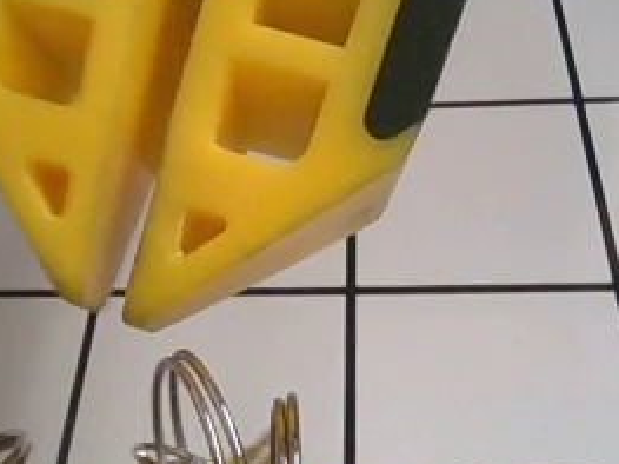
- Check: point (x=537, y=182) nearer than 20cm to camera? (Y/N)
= N
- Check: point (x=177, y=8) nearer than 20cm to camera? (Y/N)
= Y
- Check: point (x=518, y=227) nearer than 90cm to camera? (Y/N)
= Y
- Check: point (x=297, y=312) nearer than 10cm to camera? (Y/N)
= N
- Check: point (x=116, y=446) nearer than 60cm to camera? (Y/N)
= Y
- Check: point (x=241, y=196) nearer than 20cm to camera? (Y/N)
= Y
